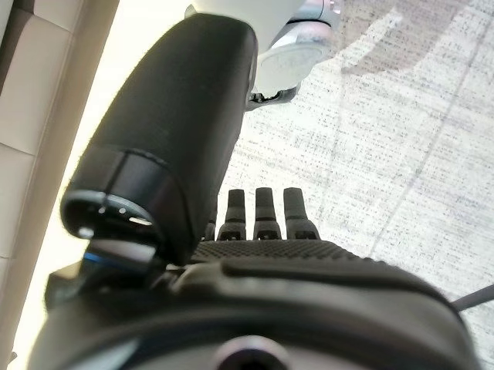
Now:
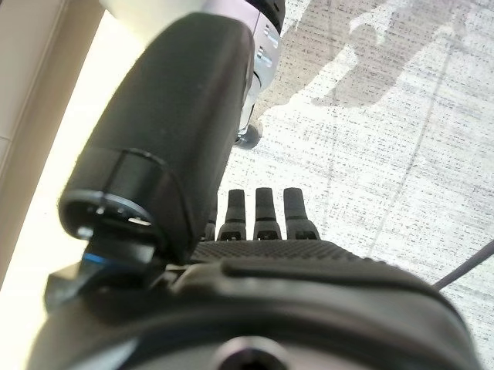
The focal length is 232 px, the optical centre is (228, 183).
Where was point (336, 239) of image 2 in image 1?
hidden
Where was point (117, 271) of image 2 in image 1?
on the gripper
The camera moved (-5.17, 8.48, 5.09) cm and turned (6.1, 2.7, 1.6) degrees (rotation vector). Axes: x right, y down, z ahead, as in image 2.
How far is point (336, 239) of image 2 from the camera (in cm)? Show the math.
Match in image 1: hidden, so can't triangulate
Depth ≈ 67.0 cm
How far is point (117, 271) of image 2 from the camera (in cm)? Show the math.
Match in image 1: it moves with the camera, so can't triangulate
Depth ≈ 5.3 cm
